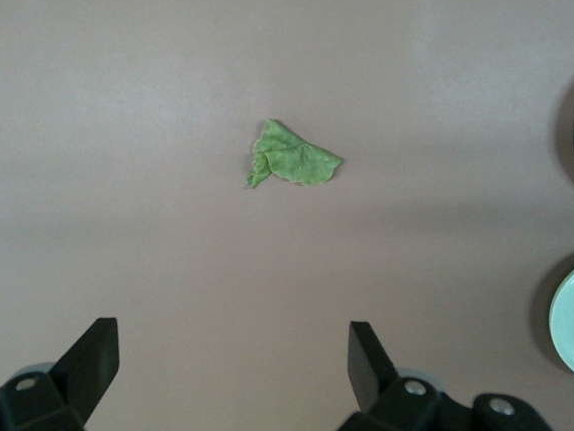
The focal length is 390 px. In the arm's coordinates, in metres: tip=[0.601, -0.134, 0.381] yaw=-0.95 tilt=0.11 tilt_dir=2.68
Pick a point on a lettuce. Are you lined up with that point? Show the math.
Lettuce: pixel (292, 158)
Going straight down, the gripper lands at: (279, 198)
Gap right in the image ≈ 0.019 m
Gap up in the image ≈ 0.056 m
Image right, in the arm's axes = (cos(yaw), sin(yaw)) = (cos(-0.95), sin(-0.95)) = (0.582, -0.813)
Image up, in the arm's axes = (-sin(yaw), cos(yaw)) = (0.813, 0.582)
Move = gap right × image right + gap up × image up = 0.019 × (0.582, -0.813) + 0.056 × (0.813, 0.582) = (0.057, 0.017) m
Target = tip + move = (0.601, -0.134) + (0.057, 0.017) = (0.658, -0.117) m
Length of the move = √(0.057² + 0.017²) = 0.059 m
Lined up (within 0.02 m)? 0.059 ≥ 0.02, so no
